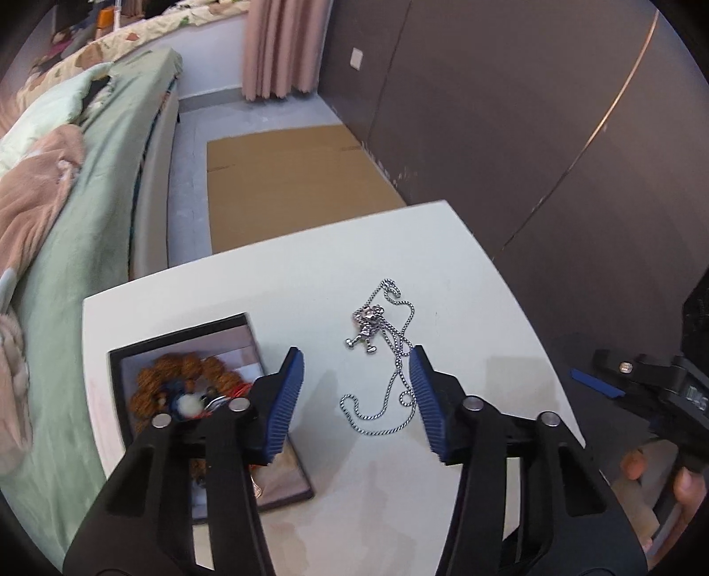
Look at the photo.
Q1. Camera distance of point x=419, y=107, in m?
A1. 0.748 metres

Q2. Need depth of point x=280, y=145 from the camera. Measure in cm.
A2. 105.4 centimetres

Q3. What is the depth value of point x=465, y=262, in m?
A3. 0.286 metres

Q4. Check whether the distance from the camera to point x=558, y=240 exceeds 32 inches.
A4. No

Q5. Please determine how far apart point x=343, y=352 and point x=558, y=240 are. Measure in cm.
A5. 57.0 centimetres

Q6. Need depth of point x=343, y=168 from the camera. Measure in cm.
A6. 103.4 centimetres

